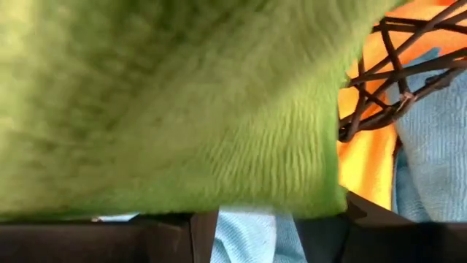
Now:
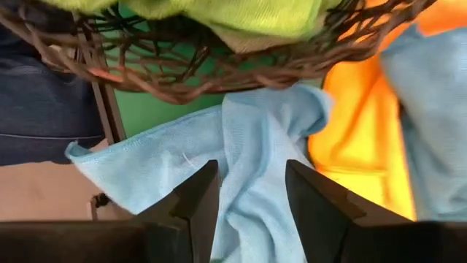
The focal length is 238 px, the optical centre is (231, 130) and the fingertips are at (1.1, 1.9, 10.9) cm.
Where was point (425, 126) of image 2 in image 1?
[418, 177]
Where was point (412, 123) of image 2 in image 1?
[406, 162]
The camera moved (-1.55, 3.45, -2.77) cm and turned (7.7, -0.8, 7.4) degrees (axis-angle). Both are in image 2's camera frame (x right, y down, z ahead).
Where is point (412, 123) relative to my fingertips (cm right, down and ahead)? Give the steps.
In image 1: (406, 162)
Lens distortion: small
Corrected for the turn = (406, 162) rotated by (-7.7, 0.8, -7.4) degrees = (420, 172)
Shift in y = 172 - 123 = 49 px
Pixels from centre = 172 - 130 = 42 px
Depth = (focal length × move down - pixels from centre × move ahead) / shift = (238 × 3.45 - 42 × (-2.77)) / 49 = (821.1 - (-116.34)) / 49 = 937.44 / 49 = 19.1 cm
Right of the camera ≈ 14.7 cm
Down from the camera ≈ -0.5 cm
Offset = (right, down, depth) - fingertips = (14.7, -0.5, 19.1) - (1.1, 1.9, 10.9) = (13.6, -2.4, 8.2) cm
Is that point where the fingertips would close? no
